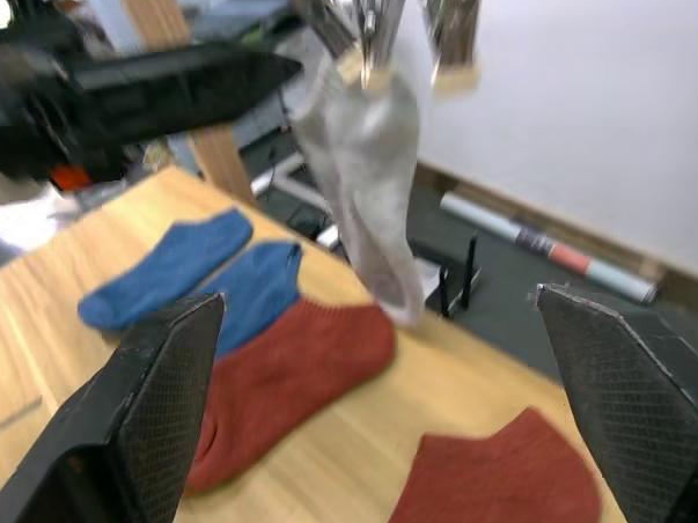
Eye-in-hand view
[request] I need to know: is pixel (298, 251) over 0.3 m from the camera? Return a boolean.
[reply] True
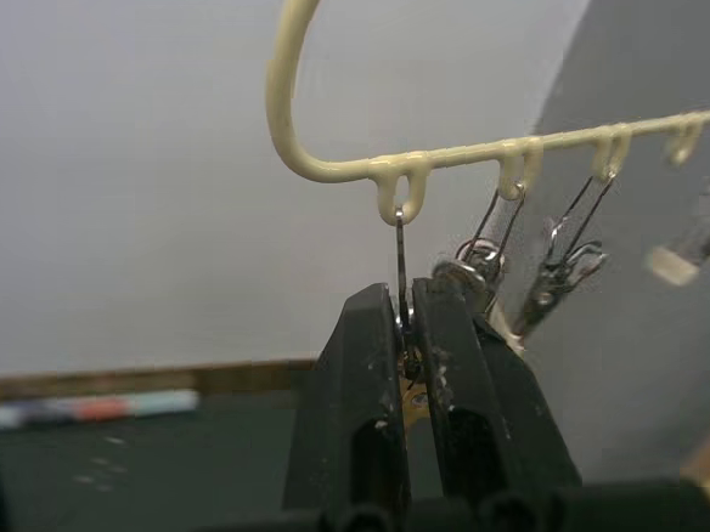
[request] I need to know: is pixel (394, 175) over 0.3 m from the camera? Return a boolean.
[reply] False
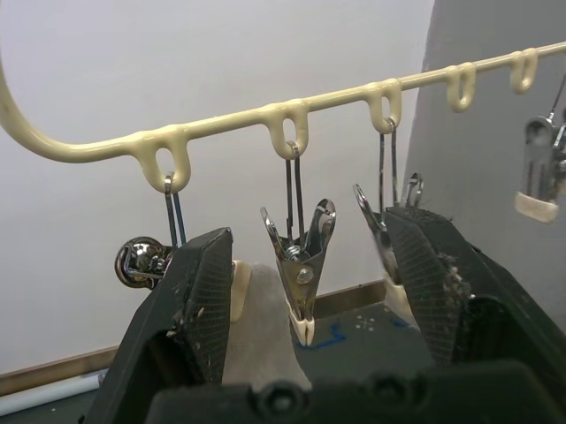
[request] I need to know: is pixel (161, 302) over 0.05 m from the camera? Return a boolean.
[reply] True
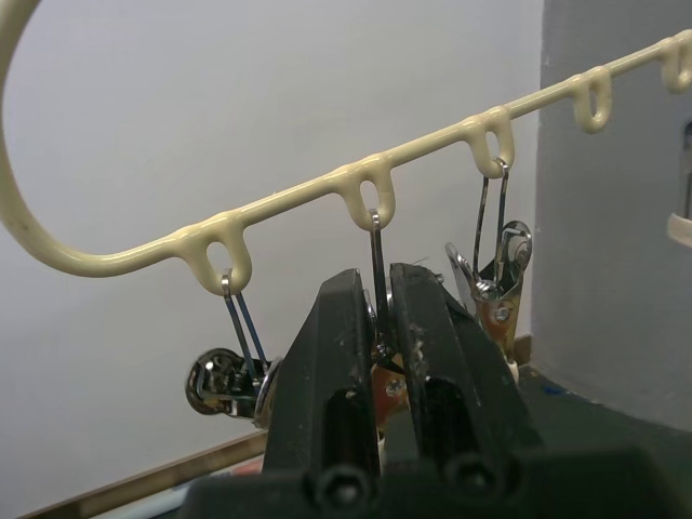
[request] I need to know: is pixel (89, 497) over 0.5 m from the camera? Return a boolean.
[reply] True
